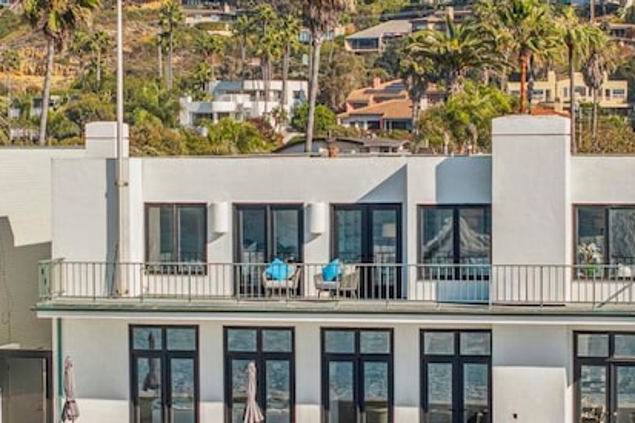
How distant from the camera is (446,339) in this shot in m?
27.2

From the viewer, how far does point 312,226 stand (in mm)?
28005

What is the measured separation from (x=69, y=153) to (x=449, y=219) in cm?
1054

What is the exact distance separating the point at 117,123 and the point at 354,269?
510 cm

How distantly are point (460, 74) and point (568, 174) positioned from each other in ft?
136

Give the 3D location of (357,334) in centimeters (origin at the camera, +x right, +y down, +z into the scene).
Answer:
(70, 214, 2743)

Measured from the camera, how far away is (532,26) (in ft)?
214

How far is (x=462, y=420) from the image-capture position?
26990 millimetres

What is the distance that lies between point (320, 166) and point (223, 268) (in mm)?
2533

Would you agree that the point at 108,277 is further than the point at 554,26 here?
No

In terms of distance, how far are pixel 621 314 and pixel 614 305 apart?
363mm

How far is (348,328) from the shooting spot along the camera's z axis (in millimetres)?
27406

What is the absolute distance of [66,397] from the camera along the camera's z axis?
2754cm

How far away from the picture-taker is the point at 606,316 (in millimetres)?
26192

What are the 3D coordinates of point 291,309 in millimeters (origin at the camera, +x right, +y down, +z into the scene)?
(-448, 1686, 27054)

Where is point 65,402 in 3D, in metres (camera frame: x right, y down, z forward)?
(-4.44, 3.36, 27.85)

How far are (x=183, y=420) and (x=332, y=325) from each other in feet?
10.5

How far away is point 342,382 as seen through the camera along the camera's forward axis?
90.2ft

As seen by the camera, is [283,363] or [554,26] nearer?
[283,363]

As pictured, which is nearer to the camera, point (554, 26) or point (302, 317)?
point (302, 317)

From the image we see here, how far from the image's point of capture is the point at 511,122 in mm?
26891
